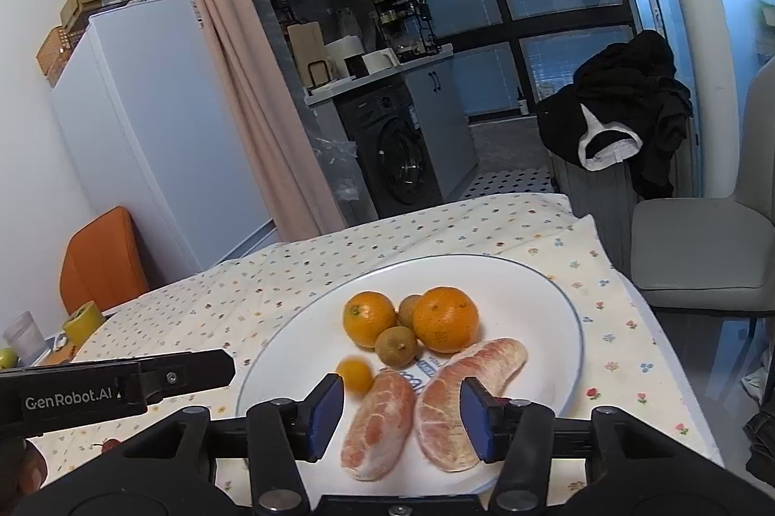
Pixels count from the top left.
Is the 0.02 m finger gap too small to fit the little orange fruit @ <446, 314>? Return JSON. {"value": true}
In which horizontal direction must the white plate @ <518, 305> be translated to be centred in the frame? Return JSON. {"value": "left"}
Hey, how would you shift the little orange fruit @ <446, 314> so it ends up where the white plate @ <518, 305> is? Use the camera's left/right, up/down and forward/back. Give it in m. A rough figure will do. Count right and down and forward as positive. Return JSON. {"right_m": 0.05, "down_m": -0.01, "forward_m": 0.01}
